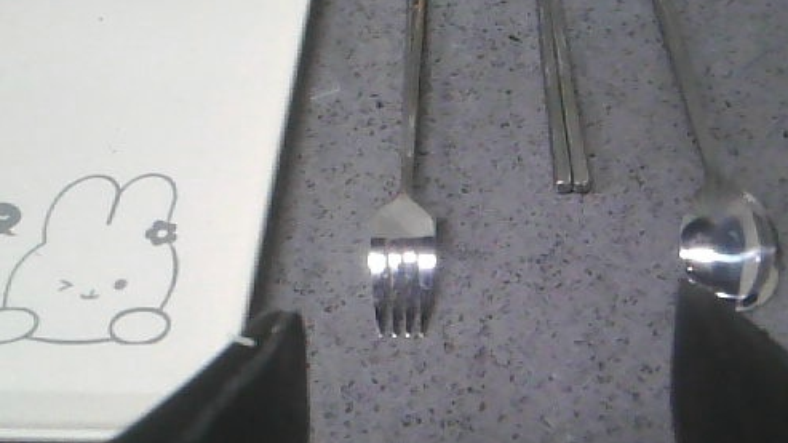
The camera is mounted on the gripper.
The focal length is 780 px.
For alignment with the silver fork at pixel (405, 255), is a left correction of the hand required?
Yes
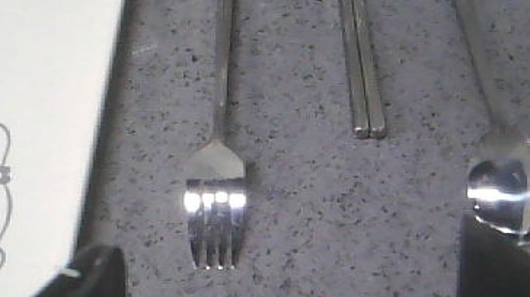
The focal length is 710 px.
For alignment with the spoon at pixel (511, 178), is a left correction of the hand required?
No
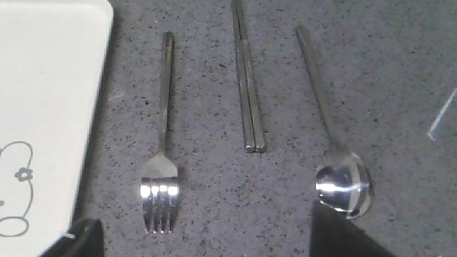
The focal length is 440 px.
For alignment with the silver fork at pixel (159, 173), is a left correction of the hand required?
Yes
